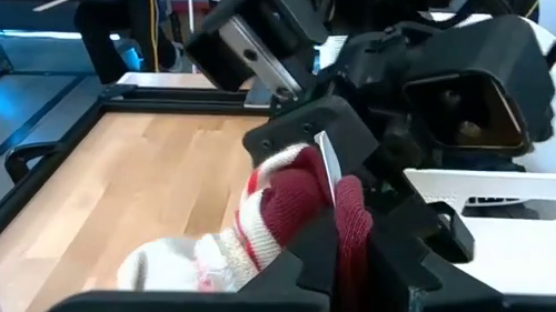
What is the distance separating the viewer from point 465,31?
0.489 feet

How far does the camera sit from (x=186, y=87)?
792mm

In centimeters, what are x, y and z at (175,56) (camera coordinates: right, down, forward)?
(-76.6, -75.0, 276.2)

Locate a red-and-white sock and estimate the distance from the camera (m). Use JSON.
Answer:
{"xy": [277, 219], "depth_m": 0.112}

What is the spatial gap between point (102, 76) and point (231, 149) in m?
2.446

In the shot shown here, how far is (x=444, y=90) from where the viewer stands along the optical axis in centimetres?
14.9

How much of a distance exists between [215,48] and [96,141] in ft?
1.889

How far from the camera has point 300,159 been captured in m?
0.120

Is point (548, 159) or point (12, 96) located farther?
point (12, 96)

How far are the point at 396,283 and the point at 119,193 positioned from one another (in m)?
0.550

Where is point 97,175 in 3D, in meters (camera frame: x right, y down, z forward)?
(-0.282, 0.032, 0.582)

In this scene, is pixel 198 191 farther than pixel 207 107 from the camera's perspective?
No

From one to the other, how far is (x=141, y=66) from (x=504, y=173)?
2.621m

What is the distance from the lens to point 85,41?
2499 mm

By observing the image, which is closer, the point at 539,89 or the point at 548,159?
the point at 539,89

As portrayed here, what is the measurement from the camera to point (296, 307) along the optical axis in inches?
1.35

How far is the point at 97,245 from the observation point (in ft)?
1.550

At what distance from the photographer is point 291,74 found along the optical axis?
156 millimetres
